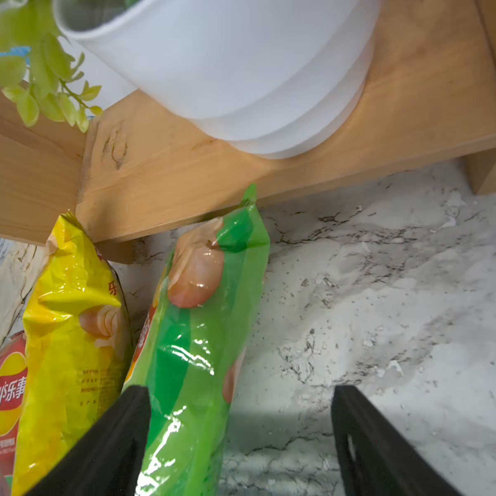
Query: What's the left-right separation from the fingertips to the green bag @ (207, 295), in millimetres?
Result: 13 millimetres to the left
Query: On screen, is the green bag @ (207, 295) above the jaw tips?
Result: yes
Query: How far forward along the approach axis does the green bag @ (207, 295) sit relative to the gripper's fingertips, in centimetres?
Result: 4.2 centimetres
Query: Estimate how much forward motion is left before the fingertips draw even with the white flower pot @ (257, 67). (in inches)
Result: 1.9 inches
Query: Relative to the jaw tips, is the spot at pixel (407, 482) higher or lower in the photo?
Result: lower
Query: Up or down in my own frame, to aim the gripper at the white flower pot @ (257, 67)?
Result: up
